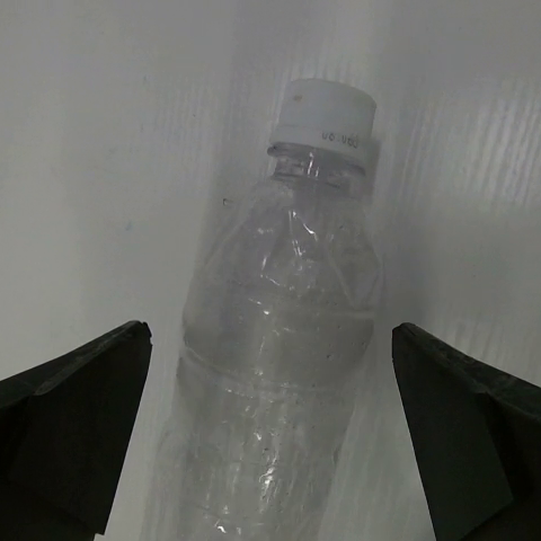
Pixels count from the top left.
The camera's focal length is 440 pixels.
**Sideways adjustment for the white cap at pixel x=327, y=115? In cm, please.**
Roughly 1.9cm right for the white cap at pixel x=327, y=115.

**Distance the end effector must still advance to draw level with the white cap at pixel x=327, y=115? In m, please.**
The white cap at pixel x=327, y=115 is 0.053m ahead.

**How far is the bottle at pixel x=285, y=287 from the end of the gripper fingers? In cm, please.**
I estimate 1.7cm.

